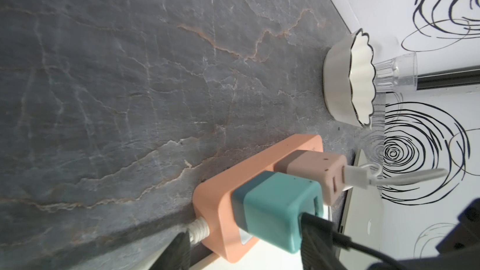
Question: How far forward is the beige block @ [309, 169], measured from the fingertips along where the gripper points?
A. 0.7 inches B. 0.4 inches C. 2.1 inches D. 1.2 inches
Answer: C

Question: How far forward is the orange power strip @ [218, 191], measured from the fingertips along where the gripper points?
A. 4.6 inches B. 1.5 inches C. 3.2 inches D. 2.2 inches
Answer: B

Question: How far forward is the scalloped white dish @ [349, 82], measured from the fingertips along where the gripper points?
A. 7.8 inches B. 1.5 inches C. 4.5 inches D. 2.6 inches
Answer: A

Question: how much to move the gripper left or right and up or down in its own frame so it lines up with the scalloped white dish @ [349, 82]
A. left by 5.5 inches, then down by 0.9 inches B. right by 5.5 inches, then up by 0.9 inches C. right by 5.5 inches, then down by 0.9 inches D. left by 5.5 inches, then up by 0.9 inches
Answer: B

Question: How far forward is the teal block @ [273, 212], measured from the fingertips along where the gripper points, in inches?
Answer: 0.5 inches.

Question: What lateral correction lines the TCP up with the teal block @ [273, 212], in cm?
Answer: Right by 1.5 centimeters.

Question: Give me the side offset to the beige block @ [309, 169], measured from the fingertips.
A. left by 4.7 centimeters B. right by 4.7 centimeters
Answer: B

